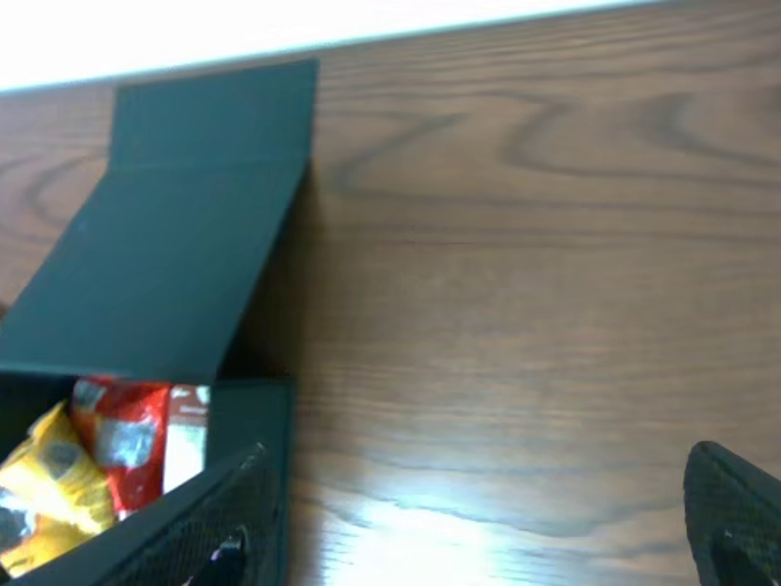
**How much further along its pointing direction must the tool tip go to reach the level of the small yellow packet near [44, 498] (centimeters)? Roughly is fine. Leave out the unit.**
18

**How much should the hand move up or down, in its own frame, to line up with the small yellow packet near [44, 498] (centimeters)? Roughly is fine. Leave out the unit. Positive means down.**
19

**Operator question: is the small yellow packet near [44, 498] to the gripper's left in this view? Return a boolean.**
true

